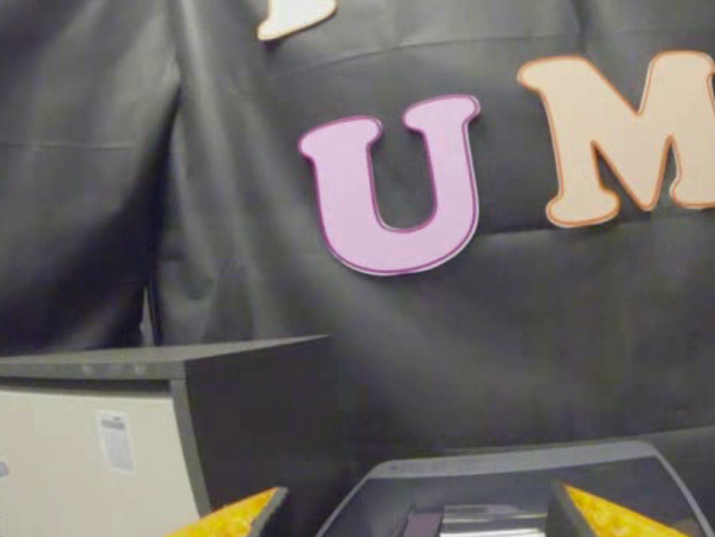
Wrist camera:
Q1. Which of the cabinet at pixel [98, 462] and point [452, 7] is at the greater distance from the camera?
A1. point [452, 7]

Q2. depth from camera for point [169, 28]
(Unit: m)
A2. 0.937

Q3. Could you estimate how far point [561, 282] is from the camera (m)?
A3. 0.725

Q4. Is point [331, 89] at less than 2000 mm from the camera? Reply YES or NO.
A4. YES.

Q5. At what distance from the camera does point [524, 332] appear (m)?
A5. 0.740

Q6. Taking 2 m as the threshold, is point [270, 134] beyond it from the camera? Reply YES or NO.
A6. NO.

